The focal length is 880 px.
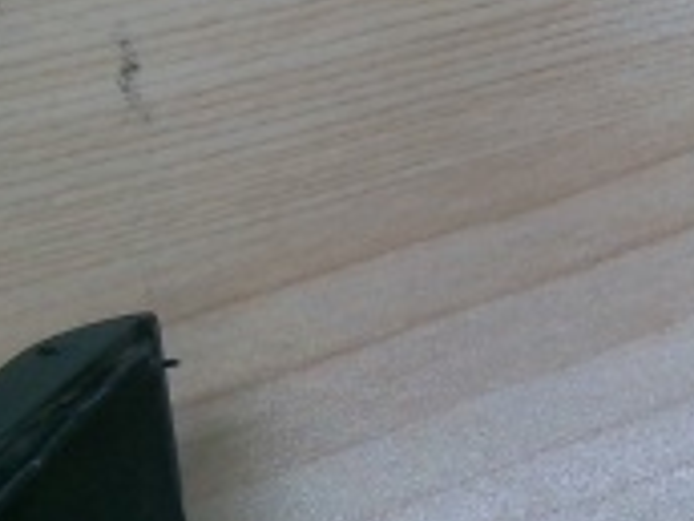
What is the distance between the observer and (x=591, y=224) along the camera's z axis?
0.358 ft

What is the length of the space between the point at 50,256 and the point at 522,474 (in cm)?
6.7

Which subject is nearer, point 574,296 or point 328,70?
point 574,296

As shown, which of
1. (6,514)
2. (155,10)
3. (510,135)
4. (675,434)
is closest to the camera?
(6,514)

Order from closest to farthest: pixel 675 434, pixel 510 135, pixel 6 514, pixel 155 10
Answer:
pixel 6 514, pixel 675 434, pixel 510 135, pixel 155 10

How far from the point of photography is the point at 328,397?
0.10 meters

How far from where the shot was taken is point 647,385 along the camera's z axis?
3.85 inches

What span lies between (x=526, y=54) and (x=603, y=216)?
2.9 centimetres

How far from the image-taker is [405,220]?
4.50 inches

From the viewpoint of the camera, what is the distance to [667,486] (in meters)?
0.09

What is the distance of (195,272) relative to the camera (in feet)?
0.38

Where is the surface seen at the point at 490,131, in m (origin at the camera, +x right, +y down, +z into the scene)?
(0.020, -0.018, 0.119)

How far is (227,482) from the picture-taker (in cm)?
10.2

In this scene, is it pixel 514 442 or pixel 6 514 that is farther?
pixel 514 442

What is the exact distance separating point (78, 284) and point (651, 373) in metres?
0.07

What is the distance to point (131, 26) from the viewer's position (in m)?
0.14

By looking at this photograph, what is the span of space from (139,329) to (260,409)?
1.00 inches

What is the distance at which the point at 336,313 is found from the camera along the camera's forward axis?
0.360 feet

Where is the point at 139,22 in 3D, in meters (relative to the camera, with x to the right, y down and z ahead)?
(-0.030, -0.035, 0.138)

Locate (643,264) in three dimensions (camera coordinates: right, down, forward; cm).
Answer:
(3.7, 0.0, 10.5)

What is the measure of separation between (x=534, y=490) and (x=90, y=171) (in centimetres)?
7.3

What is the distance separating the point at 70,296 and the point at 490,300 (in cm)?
5.3

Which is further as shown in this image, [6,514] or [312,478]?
[312,478]
